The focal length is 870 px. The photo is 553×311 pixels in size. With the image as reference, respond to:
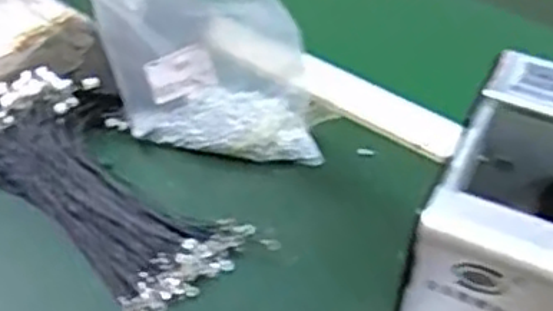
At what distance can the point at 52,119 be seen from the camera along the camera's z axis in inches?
21.67

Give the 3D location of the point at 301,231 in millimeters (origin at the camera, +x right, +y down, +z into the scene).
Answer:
(14, 44, 512)

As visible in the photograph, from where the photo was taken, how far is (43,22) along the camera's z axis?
0.585m

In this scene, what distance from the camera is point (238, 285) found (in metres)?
0.472

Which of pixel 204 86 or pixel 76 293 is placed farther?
pixel 204 86

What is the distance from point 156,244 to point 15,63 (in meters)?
0.178

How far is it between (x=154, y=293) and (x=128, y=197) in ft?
0.264

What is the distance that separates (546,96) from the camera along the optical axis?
1.203 feet

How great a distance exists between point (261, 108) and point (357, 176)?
74mm

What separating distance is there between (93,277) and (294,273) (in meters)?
0.110

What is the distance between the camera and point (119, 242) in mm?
479

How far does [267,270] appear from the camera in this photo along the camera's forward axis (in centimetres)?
48.3

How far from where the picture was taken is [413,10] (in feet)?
2.980

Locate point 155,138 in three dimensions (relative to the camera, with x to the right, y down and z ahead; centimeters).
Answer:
(-7.7, -1.1, 55.2)

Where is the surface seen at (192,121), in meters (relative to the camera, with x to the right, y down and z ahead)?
(-0.054, -0.022, 0.556)

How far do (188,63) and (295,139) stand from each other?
3.30 inches

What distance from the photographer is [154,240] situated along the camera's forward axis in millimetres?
478

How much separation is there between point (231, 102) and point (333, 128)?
6.7cm

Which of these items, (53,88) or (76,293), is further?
(53,88)

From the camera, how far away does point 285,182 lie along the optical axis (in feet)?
1.790
